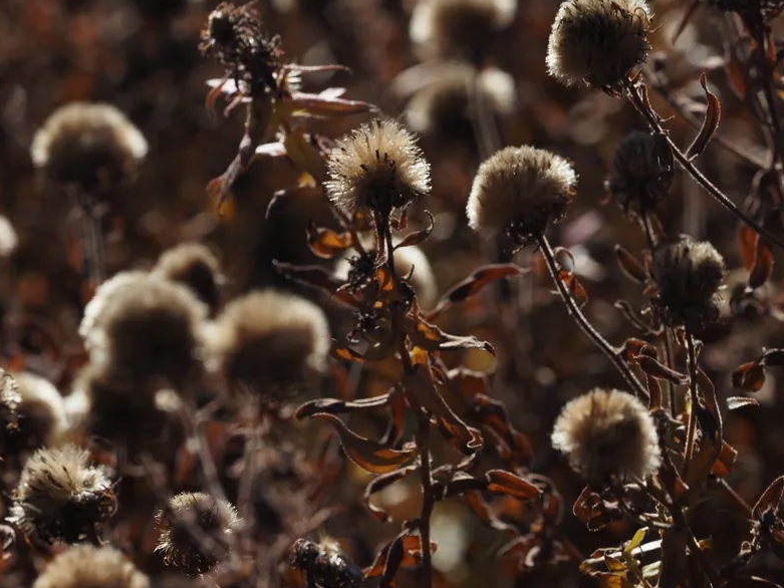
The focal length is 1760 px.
- How wide is the dried flower head seen at (147, 330), so I know how far to open the claw? A rough figure will do.
- The true width of the dried flower head seen at (147, 330) is 2 cm.
- How much distance separates the camera from the dried plant stem seen at (587, 323)? A rough figure will do.
- In camera coordinates, the dried plant stem seen at (587, 323) has a depth of 27 cm.
